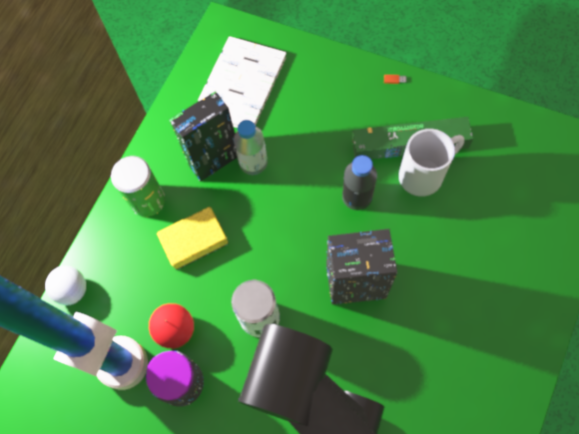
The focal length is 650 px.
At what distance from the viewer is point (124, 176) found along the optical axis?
1054 millimetres

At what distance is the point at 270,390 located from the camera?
0.548 m

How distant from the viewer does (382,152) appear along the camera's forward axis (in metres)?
1.159

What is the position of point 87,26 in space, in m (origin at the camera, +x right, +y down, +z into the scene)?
(-0.496, -0.469, 1.562)

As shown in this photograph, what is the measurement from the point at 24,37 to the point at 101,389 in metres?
0.782

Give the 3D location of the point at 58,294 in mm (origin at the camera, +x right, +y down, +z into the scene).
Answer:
(-383, 130, 1052)

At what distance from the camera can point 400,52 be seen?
2.253 meters

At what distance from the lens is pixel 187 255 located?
1095mm

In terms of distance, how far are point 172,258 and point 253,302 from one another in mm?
198

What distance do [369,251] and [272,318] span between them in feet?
0.593

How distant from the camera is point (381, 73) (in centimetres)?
124.4

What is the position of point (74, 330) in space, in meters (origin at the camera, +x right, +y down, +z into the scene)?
(-0.272, 0.145, 0.806)

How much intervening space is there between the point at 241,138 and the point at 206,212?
0.145 meters

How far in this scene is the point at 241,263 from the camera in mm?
1121

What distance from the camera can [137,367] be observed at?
3.377 feet

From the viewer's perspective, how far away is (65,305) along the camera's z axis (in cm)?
110.5
